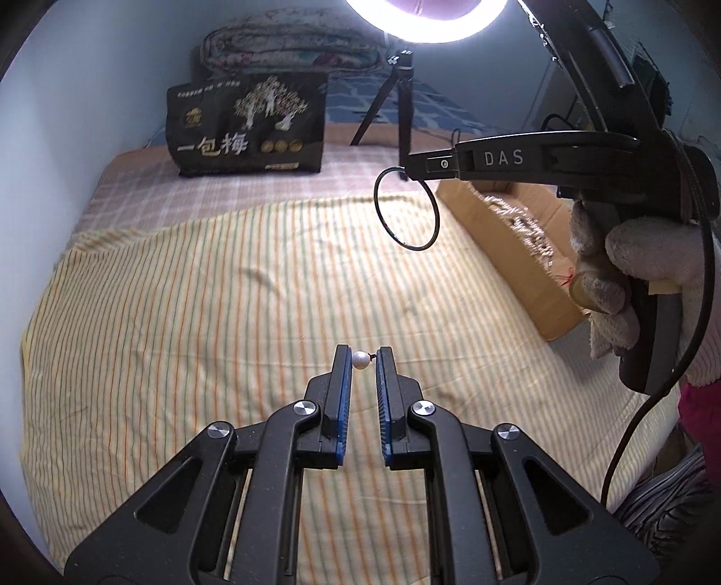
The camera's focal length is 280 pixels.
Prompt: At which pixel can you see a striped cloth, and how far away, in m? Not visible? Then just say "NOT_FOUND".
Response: [180, 315], 0.21 m

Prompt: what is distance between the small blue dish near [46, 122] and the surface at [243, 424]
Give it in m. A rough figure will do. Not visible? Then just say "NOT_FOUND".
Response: NOT_FOUND

